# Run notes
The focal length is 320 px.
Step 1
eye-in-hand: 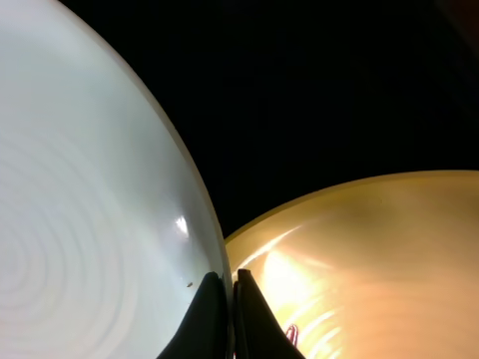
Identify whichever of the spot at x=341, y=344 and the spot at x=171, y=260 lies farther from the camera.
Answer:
The spot at x=341, y=344, by depth.
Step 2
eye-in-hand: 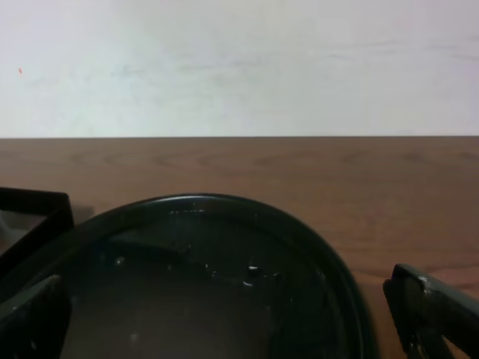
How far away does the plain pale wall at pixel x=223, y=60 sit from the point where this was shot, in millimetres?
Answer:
Approximately 567 mm.
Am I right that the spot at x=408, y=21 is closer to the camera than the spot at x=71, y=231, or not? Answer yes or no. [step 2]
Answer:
No
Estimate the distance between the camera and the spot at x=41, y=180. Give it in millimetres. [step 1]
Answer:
Close to 111 mm.
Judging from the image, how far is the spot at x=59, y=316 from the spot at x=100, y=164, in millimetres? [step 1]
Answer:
Around 62 mm, point to point.
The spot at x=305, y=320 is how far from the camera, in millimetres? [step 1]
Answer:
Its depth is about 127 mm.
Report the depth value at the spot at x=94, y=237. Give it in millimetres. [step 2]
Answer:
That's 388 mm.
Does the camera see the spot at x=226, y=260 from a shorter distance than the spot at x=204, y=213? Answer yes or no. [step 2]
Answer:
Yes
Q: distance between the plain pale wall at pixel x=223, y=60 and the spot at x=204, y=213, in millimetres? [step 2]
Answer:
It's about 297 mm.
